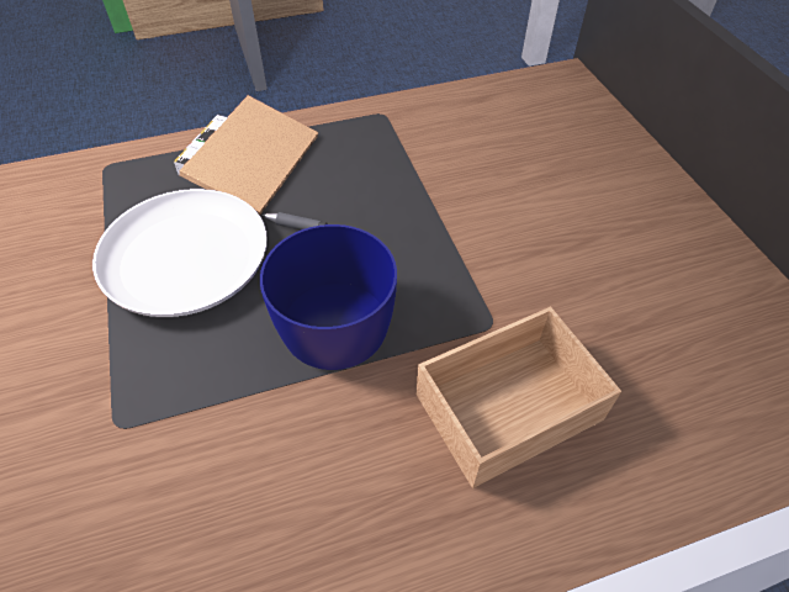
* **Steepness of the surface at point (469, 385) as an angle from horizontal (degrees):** 0 degrees
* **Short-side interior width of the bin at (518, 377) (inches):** 4.0 inches
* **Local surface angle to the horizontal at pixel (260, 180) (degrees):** 18 degrees
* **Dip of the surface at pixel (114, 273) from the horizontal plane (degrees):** 26 degrees
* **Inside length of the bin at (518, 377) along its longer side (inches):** 5.8 inches
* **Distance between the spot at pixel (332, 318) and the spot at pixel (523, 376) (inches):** 8.5 inches
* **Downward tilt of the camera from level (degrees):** 52 degrees
